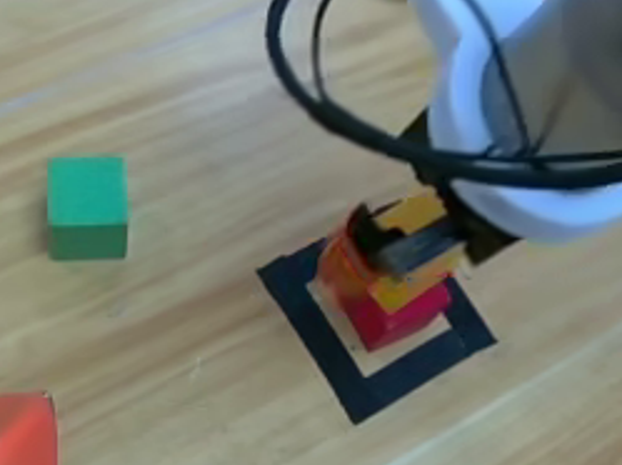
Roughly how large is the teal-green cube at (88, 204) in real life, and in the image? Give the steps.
Real size ≈ 5.2 cm
Edge pixels: (88, 158), (88, 258)
Size in the image = 258 - 158 = 100 px
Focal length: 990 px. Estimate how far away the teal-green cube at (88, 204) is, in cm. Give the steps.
Distance from the camera = focal length * real size / size in the image = 990 * 5.2 / 100 = 51.5 cm
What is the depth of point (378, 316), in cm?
51.2
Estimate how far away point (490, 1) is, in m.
0.396
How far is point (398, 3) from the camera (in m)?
0.635
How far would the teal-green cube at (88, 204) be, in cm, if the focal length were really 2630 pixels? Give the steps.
Distance from the camera = focal length * real size / size in the image = 2630 * 5.2 / 100 = 136.8 cm
